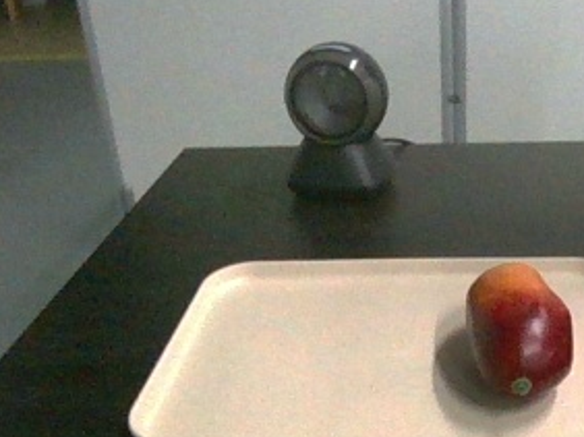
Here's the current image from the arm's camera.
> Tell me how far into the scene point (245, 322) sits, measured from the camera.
22.8 inches
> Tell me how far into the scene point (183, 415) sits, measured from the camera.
19.1 inches
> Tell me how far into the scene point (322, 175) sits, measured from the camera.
30.5 inches
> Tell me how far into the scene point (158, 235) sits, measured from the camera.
29.0 inches
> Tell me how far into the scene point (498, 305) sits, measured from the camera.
18.0 inches
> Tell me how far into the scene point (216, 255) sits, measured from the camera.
27.0 inches
